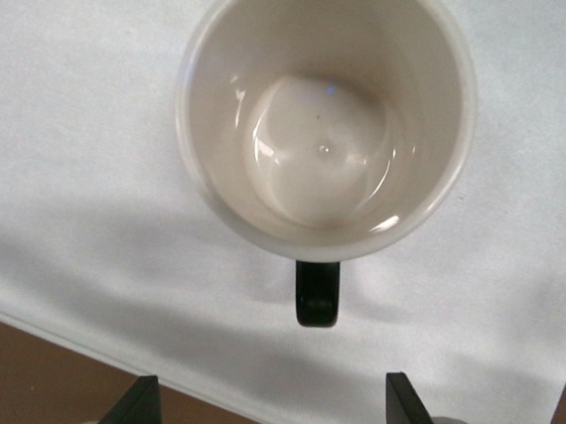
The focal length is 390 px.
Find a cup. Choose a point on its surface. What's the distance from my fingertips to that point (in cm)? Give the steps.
Where the fingertips would meet: at (273, 379), depth ≈ 16.4 cm
Cup: at (327, 111), depth ≈ 20.1 cm
Forward = object depth − fingertip depth = 20.1 − 16.4 = 3.7 cm
Right of the fingertips ≈ 2.5 cm
Down from the fingertips ≈ -12.7 cm
Straight-line distance = √(forward² + right² + down²) = √(3.7² + 2.5² + (-12.7)²) = 13.5 cm
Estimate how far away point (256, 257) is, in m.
0.208
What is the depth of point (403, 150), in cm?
19.2
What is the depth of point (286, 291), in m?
0.208
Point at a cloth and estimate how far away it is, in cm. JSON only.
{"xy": [108, 260], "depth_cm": 21.2}
